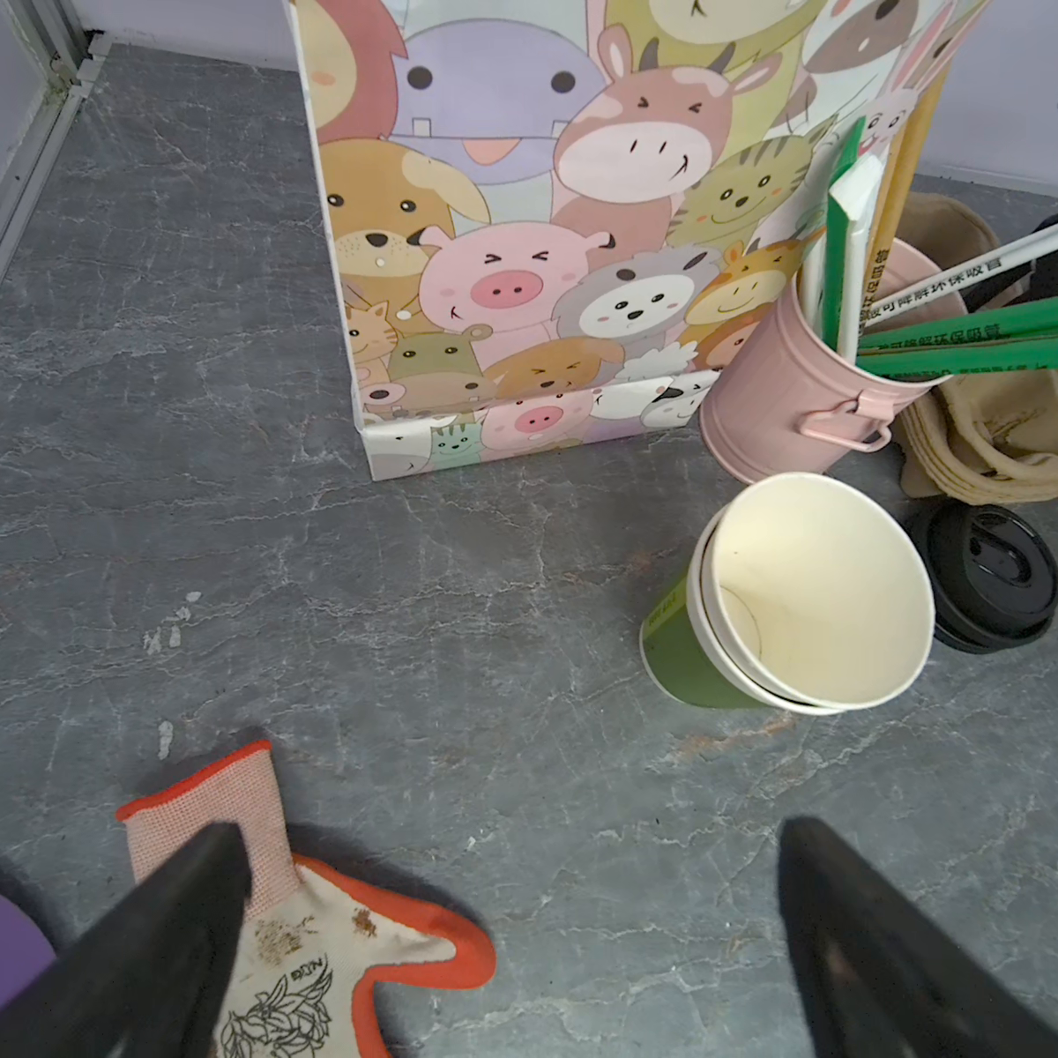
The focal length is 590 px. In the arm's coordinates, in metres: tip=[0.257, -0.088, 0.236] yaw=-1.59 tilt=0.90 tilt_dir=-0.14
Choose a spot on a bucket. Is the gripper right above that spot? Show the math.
Bucket: at (793, 409)
Going straight down, the gripper lands at: (436, 822)
Error right in the image ≈ 0.181 m
Error up in the image ≈ 0.190 m
Image right, in the arm's axes = (cos(yaw), sin(yaw)) = (cos(-1.59), sin(-1.59)) = (-0.019, -1.000)
Image up, in the arm's axes = (-sin(yaw), cos(yaw)) = (1.000, -0.019)
Move = error right × image right + error up × image up = 0.181 × (-0.019, -1.000) + 0.190 × (1.000, -0.019) = (0.187, -0.185) m
Target = tip + move = (0.257, -0.088) + (0.187, -0.185) = (0.444, -0.273) m
Distance to move = √(0.187² + (-0.185)²) = 0.263 m
Lined up (within 0.02 m)? 0.263 ≥ 0.02, so no
